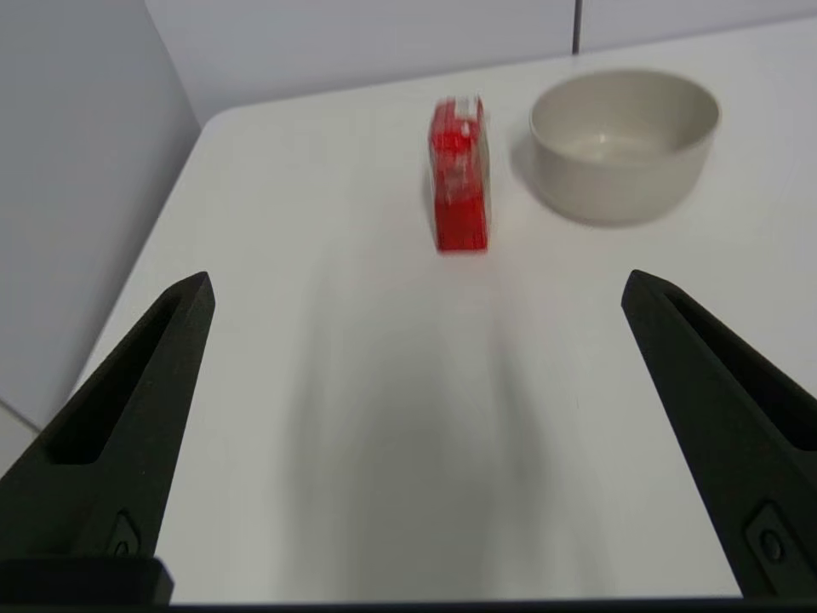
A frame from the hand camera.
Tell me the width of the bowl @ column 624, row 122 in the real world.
Approximately 9.7 cm
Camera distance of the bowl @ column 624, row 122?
Approximately 40.2 cm
